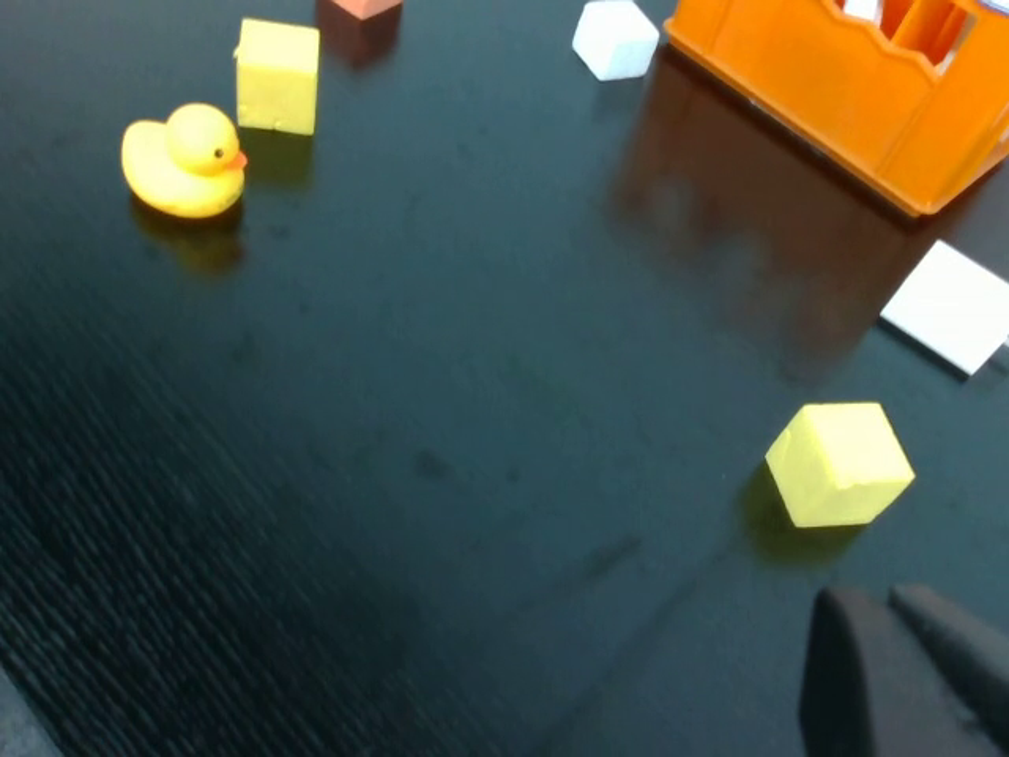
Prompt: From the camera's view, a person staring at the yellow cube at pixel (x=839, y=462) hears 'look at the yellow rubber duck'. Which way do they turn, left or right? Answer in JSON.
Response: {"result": "left"}

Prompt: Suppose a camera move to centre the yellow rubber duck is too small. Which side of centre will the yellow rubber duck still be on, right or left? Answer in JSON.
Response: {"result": "left"}

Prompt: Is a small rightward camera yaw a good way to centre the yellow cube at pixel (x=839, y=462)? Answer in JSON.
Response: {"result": "yes"}

